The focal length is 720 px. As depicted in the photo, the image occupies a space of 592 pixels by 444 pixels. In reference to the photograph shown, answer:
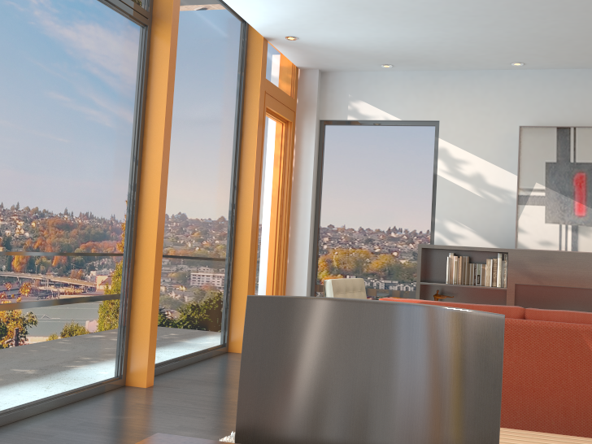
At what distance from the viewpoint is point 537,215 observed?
7.43 m

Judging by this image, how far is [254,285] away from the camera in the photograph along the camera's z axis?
7305 mm

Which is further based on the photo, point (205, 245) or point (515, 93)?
point (515, 93)

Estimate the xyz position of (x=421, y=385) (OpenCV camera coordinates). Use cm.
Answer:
(24, 31, 136)

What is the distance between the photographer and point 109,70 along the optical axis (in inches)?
193

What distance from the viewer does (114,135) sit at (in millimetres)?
4994

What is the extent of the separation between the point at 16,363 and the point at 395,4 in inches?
159

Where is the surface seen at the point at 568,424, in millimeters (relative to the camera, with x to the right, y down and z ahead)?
(1175, 870, 3112)

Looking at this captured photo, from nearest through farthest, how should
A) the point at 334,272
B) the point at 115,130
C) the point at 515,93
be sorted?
the point at 115,130, the point at 515,93, the point at 334,272

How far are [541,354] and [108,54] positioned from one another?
133 inches

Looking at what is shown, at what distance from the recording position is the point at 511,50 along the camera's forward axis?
7.15 metres

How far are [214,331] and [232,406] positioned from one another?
211cm

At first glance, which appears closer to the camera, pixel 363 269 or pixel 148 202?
pixel 148 202

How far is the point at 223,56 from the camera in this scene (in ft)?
22.1

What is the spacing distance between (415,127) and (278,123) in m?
1.57

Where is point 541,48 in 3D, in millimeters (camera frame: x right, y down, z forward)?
(2424, -1710, 7003)

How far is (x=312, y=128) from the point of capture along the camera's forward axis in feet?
27.4

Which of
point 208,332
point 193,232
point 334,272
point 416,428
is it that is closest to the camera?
point 416,428

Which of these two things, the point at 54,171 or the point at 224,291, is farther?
the point at 224,291

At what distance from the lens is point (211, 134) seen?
258 inches

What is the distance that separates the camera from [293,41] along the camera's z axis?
7275mm

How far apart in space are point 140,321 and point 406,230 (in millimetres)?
3839

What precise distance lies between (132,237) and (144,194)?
1.05 feet
